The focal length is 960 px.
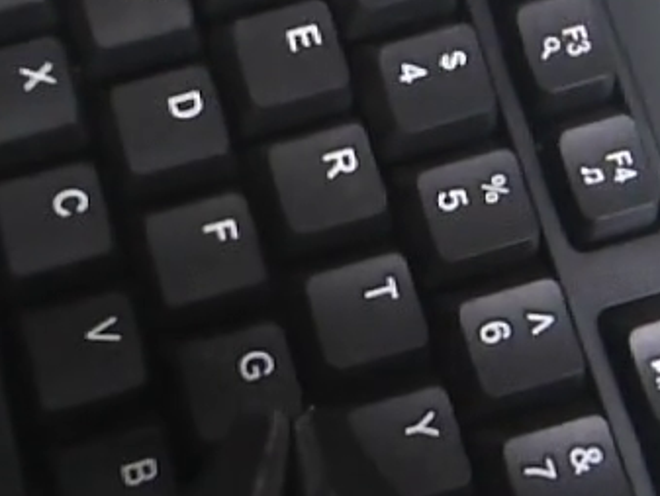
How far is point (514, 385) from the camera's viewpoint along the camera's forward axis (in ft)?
0.429

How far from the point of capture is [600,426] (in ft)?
0.427

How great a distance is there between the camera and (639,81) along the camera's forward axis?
0.142 metres

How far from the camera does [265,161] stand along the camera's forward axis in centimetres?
13.5

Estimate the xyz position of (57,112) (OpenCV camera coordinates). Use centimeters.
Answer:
(-3.8, -1.9, 13.4)

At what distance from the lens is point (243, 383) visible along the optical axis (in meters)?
0.129

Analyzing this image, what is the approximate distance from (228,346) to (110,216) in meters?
0.025

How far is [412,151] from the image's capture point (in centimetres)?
13.8

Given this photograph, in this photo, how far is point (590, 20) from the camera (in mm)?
141

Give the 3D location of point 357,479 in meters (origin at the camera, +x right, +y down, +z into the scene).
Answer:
(0.003, 0.023, 0.096)

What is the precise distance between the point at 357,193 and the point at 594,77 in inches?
1.48

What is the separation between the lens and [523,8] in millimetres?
140

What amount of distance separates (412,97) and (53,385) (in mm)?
64

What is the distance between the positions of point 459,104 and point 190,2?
0.136ft

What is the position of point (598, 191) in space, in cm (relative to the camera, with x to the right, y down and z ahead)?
(3.7, -0.8, 13.6)

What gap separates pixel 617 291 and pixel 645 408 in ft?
0.054

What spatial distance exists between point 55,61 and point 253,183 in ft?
0.108

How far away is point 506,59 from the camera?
0.465ft
